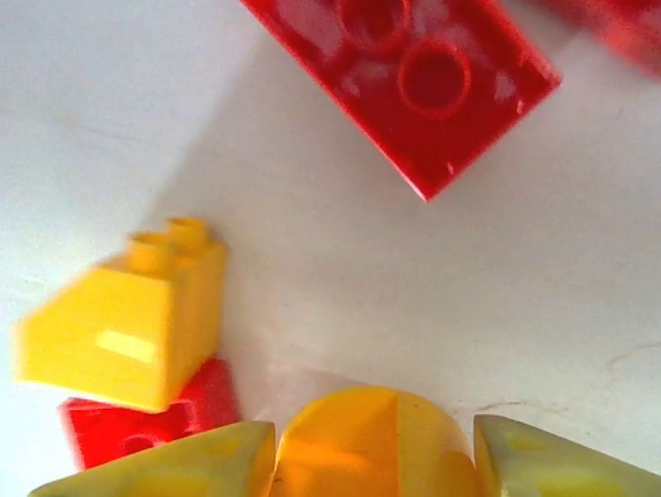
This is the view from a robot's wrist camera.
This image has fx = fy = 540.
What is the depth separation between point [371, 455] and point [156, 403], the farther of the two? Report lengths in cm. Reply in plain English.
Just about 2.7cm.

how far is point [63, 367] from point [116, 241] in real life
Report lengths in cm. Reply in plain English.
Around 3.7cm.

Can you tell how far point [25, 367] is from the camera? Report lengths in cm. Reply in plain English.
I'd say 11.1cm.

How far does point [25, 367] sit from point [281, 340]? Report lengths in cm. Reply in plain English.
I get 5.5cm.

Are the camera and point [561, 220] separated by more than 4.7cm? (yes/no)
yes

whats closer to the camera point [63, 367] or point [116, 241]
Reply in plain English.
Point [63, 367], it seems.

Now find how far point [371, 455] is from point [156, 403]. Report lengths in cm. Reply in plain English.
I get 4.9cm.

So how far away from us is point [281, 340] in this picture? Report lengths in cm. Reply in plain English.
Its depth is about 13.6cm.

